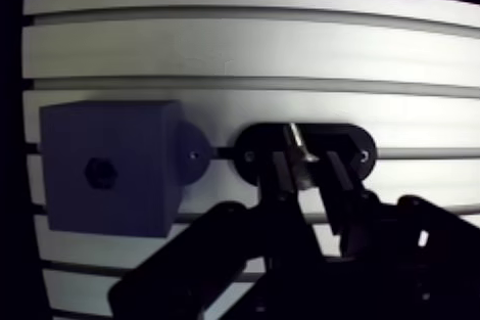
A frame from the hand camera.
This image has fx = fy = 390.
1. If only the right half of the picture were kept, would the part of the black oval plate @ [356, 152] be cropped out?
no
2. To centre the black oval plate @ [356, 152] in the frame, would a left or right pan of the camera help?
right
